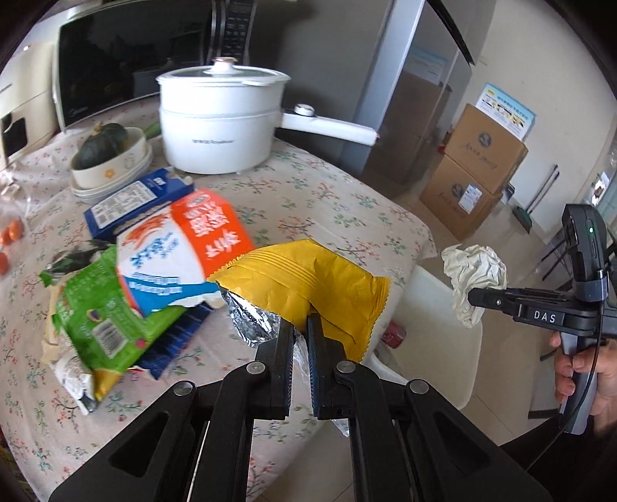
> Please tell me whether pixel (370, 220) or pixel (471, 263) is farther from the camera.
Pixel (370, 220)
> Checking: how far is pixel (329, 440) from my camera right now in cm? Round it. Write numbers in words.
Forty centimetres
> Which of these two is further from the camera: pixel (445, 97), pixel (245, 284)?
Pixel (445, 97)
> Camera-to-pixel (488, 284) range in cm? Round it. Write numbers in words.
Nineteen centimetres
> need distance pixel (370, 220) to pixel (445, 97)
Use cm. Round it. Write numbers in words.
Eighty centimetres
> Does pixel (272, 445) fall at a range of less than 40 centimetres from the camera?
Yep
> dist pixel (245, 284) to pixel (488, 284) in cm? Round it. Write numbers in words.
Twenty-three centimetres
